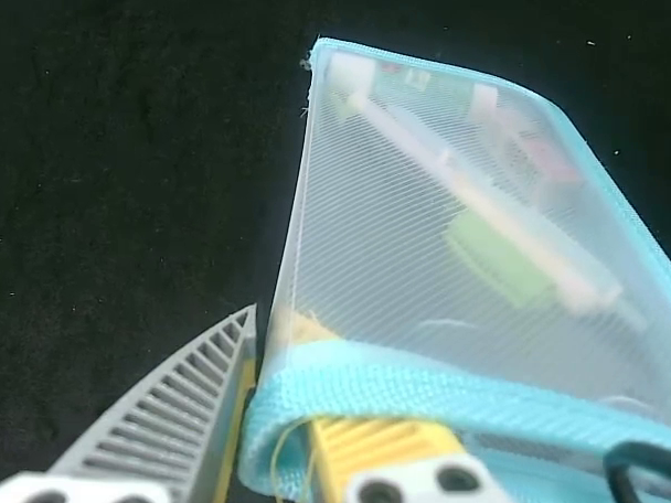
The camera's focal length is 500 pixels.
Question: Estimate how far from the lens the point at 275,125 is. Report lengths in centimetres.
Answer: Looks like 26.8 centimetres.

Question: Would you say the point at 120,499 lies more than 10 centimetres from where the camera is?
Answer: nope

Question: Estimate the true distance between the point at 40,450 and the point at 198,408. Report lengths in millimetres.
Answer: About 217 millimetres apart.

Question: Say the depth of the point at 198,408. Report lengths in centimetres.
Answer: About 9.4 centimetres.

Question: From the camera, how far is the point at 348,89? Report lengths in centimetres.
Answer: Roughly 24.6 centimetres from the viewpoint.

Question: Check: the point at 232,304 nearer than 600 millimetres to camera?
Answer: yep

